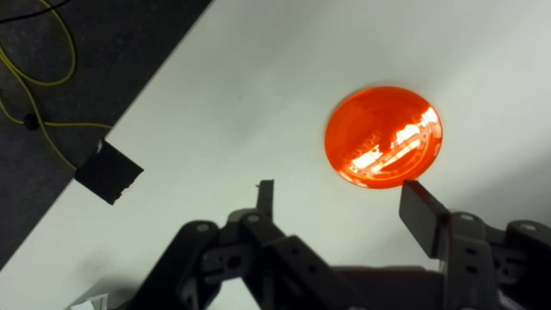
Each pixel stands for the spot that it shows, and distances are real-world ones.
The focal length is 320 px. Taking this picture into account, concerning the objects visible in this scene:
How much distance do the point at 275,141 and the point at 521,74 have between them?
14.0cm

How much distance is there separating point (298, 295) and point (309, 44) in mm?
132

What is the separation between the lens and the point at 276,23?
0.17 m

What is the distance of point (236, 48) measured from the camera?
0.18 meters

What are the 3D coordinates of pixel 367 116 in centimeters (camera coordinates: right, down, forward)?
(5.4, -2.4, 18.9)

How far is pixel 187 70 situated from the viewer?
0.608 feet

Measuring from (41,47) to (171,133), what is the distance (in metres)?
1.15

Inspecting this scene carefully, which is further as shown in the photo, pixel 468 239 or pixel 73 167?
pixel 73 167

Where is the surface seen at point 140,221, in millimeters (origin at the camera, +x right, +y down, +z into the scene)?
(-108, 52, 251)

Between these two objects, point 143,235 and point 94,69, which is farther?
point 94,69

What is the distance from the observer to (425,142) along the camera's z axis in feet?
0.63

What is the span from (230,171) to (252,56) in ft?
0.26

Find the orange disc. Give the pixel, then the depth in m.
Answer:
[378,129], 0.192 m

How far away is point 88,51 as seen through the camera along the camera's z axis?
1045 mm

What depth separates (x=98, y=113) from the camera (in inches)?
45.88

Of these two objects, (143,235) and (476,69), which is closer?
(476,69)

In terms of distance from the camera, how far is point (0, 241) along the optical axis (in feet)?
5.10

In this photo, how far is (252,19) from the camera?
168 millimetres
